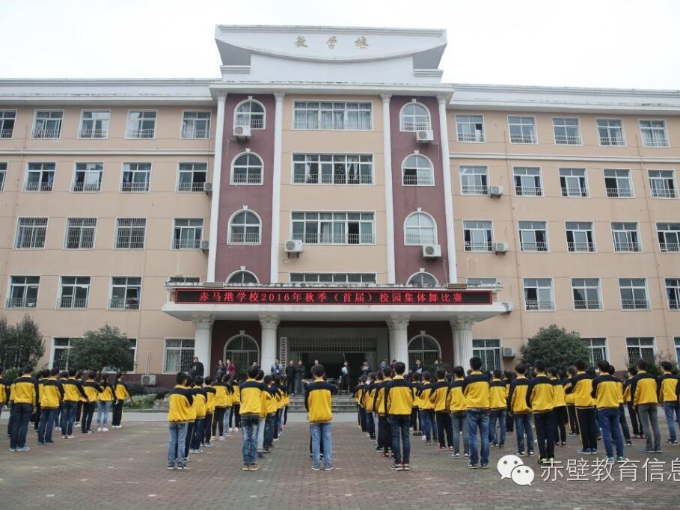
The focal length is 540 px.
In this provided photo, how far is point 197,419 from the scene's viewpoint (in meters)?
9.20

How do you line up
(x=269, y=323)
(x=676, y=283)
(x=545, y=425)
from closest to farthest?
1. (x=545, y=425)
2. (x=269, y=323)
3. (x=676, y=283)

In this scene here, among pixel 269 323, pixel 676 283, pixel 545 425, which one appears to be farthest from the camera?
pixel 676 283

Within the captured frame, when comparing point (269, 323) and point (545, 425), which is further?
point (269, 323)

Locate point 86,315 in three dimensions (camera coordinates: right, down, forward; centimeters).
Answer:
(-1025, 246, 2169)

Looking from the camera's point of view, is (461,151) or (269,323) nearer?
(269,323)

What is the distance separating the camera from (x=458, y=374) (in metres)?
8.45

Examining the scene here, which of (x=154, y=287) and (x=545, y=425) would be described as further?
(x=154, y=287)

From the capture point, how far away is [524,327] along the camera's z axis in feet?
73.7

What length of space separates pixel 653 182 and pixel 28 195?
27.5 metres

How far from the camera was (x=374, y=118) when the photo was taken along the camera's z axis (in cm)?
2328

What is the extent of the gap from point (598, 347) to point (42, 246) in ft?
76.8

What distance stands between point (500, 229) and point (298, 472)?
17827 mm

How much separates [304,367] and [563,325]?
10901mm

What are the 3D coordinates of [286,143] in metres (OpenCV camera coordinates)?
(-2.24, -4.67, 22.74)

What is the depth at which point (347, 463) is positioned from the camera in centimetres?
845

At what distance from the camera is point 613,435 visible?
7753 mm

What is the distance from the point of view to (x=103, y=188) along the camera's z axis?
75.7ft

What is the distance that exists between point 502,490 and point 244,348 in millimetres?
15905

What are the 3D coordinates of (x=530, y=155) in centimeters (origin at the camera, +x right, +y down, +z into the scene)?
(850, -447, 2444)

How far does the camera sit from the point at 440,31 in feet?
79.6

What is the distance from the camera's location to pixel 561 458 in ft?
28.1

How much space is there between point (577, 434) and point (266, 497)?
816 cm
